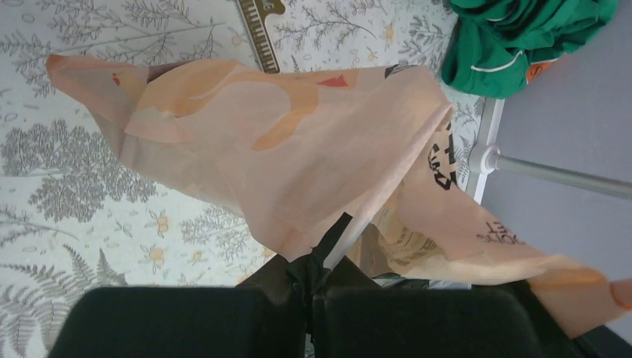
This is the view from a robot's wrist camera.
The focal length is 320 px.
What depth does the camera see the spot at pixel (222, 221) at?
36.3cm.
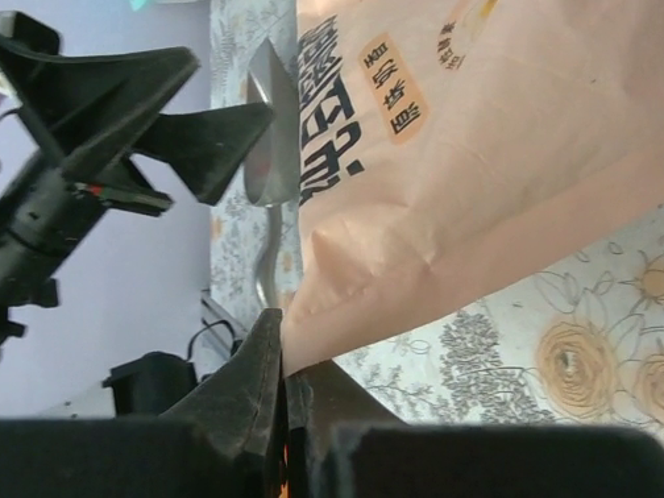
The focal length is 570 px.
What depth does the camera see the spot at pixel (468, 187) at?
11.7cm.
